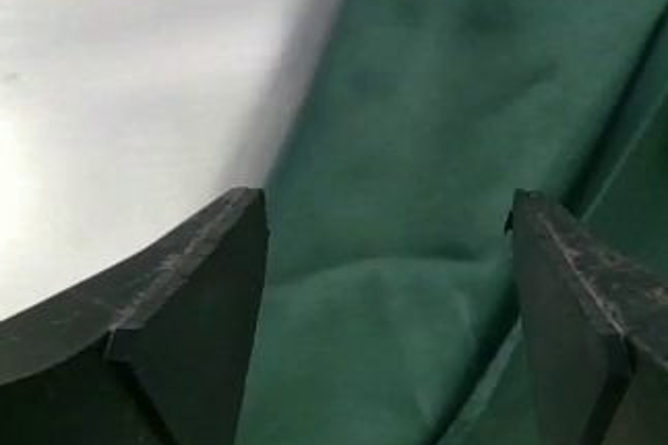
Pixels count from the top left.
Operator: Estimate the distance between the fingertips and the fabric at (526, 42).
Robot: roughly 0.089 m
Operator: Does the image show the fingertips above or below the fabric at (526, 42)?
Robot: below
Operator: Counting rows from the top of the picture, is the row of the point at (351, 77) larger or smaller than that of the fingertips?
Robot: smaller
